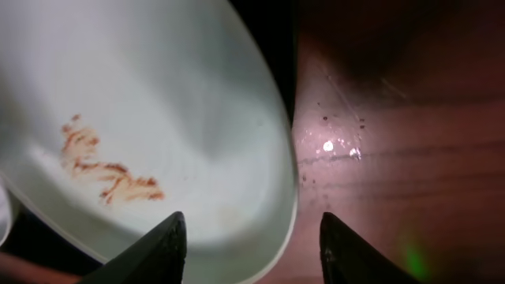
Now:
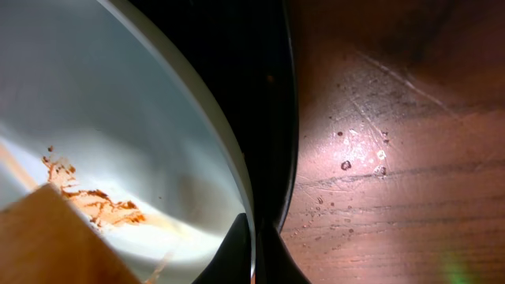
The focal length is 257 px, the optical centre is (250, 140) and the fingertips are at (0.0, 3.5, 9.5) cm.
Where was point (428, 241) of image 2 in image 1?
[389, 214]
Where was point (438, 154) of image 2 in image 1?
[401, 139]
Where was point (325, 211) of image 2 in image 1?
[307, 188]
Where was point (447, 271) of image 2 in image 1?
[403, 240]
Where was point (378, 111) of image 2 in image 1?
[358, 101]
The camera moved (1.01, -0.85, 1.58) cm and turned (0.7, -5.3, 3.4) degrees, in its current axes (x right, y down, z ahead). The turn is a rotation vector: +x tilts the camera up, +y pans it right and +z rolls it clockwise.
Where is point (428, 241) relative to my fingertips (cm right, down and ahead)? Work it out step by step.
Same point in image 1: (389, 214)
Lens distortion: small
With the camera's turn undone = (389, 214) rotated by (-0.7, 5.3, -3.4) degrees = (427, 212)
Parallax in y = 212 - 241 = -29 px
Pixels from centre = 212 - 140 = 72 px
Depth = (focal length * move down - pixels from centre * move ahead) / parallax = (257 * (-0.85) - 72 * 1.58) / (-29) = (-218.45 - 113.76) / (-29) = -332.21 / (-29) = 11.5 cm
Right of the camera = (x - centre x) * depth / focal length = (428 - 250) * 11.5 / 257 = 8.0 cm
Down from the camera = (y - centre y) * depth / focal length = (241 - 140) * 11.5 / 257 = 4.5 cm
Offset = (right, down, depth) - fingertips = (8.0, 4.5, 11.5) - (0.0, 3.5, 9.5) = (8.0, 1.0, 2.0) cm
Between the fingers? no
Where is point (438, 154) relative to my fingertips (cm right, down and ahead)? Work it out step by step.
Same point in image 1: (401, 139)
Lens distortion: small
With the camera's turn undone = (401, 139) rotated by (-0.7, 5.3, -3.4) degrees = (435, 132)
Parallax in y = 132 - 154 = -22 px
Pixels from centre = 132 - 140 = -8 px
Depth = (focal length * move down - pixels from centre * move ahead) / parallax = (257 * (-0.85) - (-8) * 1.58) / (-22) = (-218.45 - (-12.64)) / (-22) = -205.81 / (-22) = 9.4 cm
Right of the camera = (x - centre x) * depth / focal length = (438 - 250) * 9.4 / 257 = 6.9 cm
Down from the camera = (y - centre y) * depth / focal length = (154 - 140) * 9.4 / 257 = 0.5 cm
Offset = (right, down, depth) - fingertips = (6.9, 0.5, 9.4) - (0.0, 3.5, 9.5) = (6.9, -3.0, -0.1) cm
Between the fingers? no
